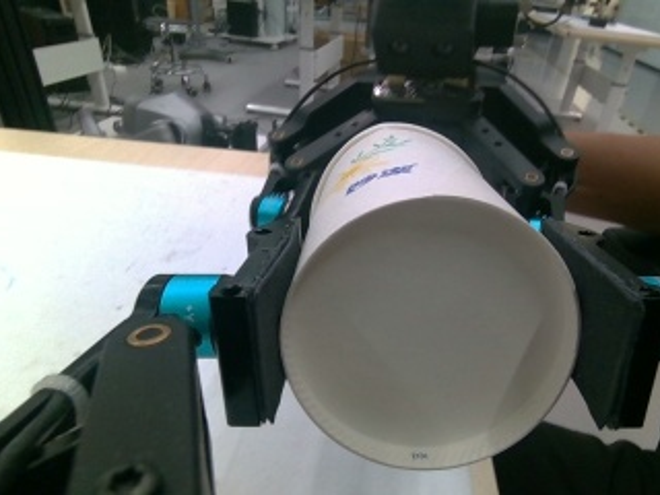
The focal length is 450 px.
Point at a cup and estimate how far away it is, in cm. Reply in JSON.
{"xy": [427, 341], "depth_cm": 8.0}
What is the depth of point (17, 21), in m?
1.05
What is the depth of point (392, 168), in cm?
9.6
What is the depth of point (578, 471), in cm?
34.1
